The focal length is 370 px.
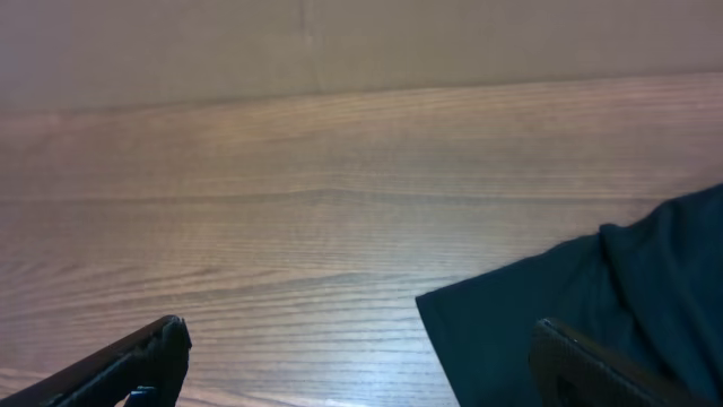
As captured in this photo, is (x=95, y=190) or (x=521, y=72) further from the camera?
(x=95, y=190)

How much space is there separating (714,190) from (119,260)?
2.029 feet

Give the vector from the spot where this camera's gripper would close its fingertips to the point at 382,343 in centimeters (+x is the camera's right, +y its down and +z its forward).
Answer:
(2.3, 9.9, 25.1)

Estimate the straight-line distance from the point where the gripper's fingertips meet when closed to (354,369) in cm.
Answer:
27.2

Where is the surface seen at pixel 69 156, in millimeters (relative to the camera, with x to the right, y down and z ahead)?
(-429, -67, 539)

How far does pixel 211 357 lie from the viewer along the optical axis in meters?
0.365

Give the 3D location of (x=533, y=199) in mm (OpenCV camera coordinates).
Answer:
(186, -3, 388)

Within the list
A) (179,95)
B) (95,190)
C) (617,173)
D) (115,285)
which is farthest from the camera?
(179,95)

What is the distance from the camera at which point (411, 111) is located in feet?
1.548

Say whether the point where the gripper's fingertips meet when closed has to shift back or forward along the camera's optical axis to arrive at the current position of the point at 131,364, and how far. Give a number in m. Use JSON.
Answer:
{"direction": "back", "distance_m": 0.022}

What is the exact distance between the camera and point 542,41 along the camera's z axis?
1.376ft

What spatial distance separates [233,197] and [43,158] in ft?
1.107

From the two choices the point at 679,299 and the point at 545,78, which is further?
the point at 545,78

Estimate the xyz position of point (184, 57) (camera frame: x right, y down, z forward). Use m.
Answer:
(-0.228, -0.190, 0.479)

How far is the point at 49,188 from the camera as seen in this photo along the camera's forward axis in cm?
51.5

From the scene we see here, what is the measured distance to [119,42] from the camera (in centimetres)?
46.8

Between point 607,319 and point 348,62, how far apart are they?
391 millimetres

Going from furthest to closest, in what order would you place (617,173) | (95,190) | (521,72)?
(95,190), (521,72), (617,173)

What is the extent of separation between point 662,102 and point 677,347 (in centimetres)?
29.0

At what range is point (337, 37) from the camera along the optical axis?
1.436ft

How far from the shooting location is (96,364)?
65 mm

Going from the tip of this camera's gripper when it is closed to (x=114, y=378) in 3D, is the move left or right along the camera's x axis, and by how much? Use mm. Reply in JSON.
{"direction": "left", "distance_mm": 45}

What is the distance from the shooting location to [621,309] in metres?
0.309

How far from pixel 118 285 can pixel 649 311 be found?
52.6 cm

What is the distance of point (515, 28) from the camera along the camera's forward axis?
410 millimetres

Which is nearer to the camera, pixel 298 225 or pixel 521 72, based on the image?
pixel 298 225

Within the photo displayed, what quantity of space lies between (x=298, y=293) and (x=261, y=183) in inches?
5.95
